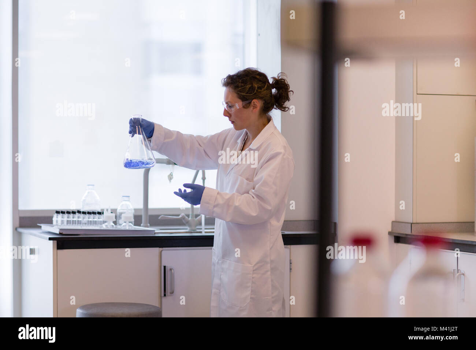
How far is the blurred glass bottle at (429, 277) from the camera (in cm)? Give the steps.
Endpoints: (431, 235), (430, 317)
Actual span ≈ 28.2 cm
Apparent span = √((431 − 430)² + (317 − 235)²) = 82 px
Focal length ≈ 480 px
Distance = focal length × actual span / apparent span = 480 × 28.2 / 82 = 165.1 cm
